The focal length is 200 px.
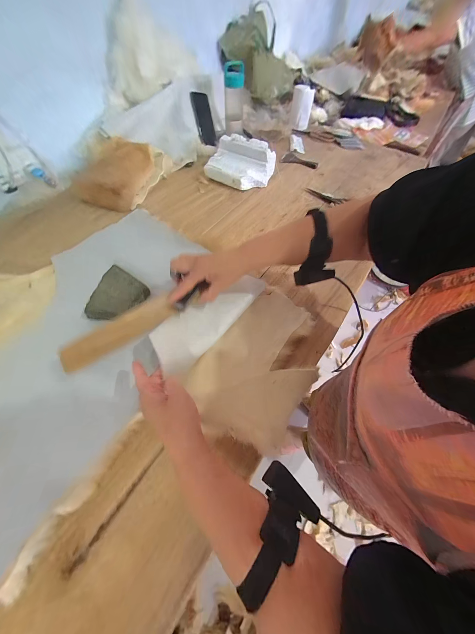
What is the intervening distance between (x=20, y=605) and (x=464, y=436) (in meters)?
0.522

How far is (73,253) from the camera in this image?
0.487 metres

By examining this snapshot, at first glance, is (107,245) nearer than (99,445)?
No

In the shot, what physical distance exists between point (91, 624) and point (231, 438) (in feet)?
0.838

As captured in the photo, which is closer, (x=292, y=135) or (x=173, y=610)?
(x=173, y=610)

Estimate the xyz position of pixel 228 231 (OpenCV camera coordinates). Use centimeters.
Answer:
(-2.4, -24.1, 58.2)

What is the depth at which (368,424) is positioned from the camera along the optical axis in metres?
0.232

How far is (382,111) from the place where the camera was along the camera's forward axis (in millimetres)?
1027

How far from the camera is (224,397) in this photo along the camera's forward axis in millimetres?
362

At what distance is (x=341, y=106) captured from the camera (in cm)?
106.5

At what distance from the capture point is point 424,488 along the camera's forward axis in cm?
17.6

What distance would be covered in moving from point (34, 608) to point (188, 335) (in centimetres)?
38.2

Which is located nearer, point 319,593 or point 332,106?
point 319,593

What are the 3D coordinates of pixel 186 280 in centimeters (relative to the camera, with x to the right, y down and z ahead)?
(-9.2, -6.4, 36.7)

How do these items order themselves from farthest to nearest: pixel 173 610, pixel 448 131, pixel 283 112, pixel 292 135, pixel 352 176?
pixel 448 131 → pixel 283 112 → pixel 292 135 → pixel 352 176 → pixel 173 610

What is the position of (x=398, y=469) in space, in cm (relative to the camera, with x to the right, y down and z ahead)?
(15.7, 14.8, 20.0)

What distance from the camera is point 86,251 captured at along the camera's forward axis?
50.3 centimetres

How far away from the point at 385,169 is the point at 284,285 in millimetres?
744

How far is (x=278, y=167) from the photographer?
29.41 inches

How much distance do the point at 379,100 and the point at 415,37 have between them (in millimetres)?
546

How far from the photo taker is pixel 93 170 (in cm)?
61.0

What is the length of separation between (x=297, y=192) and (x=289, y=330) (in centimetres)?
52.7

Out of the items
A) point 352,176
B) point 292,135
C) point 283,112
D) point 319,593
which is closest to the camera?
point 319,593
